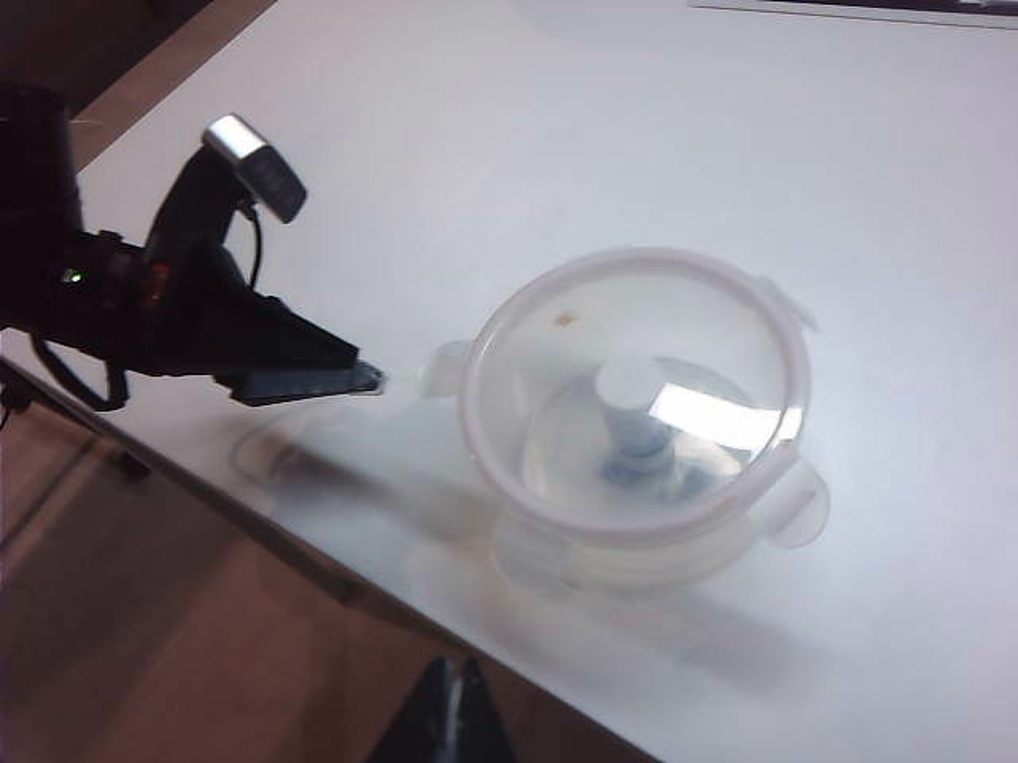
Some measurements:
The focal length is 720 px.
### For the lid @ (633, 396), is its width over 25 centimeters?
Nope.

